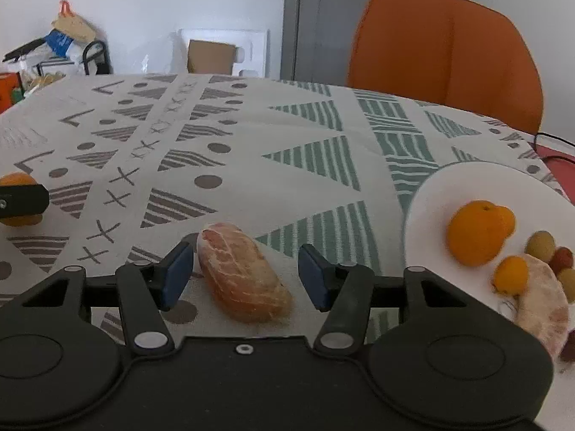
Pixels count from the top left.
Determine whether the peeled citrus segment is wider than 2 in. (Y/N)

N

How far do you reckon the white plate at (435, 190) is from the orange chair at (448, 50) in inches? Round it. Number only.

21

